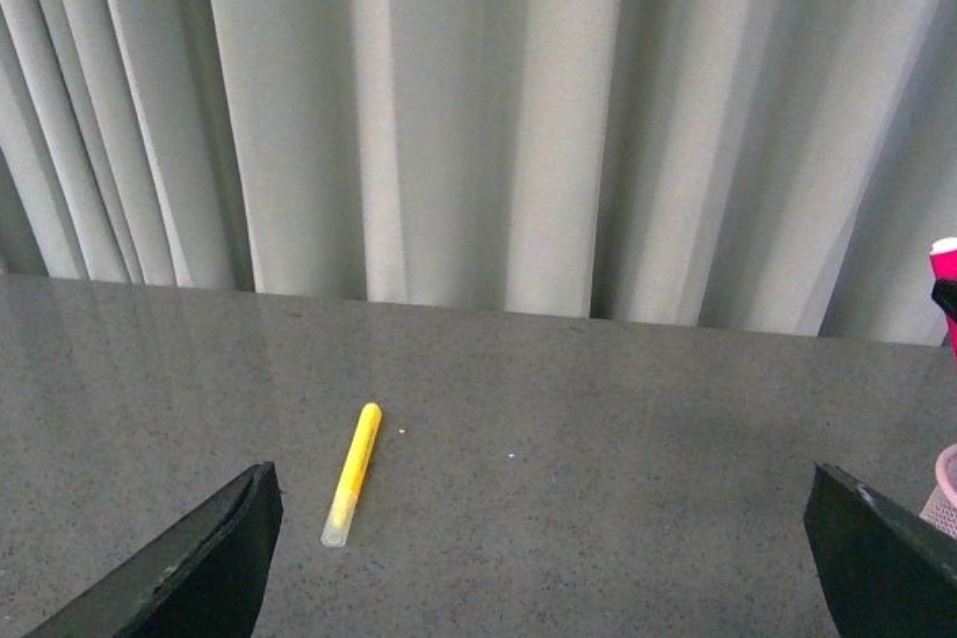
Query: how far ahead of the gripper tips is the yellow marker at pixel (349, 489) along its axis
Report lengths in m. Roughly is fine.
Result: about 0.25 m
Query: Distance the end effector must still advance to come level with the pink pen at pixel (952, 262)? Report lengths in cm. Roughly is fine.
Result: about 19 cm
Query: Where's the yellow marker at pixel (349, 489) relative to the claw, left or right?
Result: left
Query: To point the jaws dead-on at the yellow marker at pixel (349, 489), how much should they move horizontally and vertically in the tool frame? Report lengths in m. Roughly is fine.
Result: left: 0.09 m, down: 0.23 m
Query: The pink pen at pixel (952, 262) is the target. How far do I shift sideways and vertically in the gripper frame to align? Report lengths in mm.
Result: right: 205 mm, down: 41 mm
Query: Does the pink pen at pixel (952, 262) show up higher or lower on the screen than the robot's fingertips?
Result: higher
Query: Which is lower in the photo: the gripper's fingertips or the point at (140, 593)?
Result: the point at (140, 593)
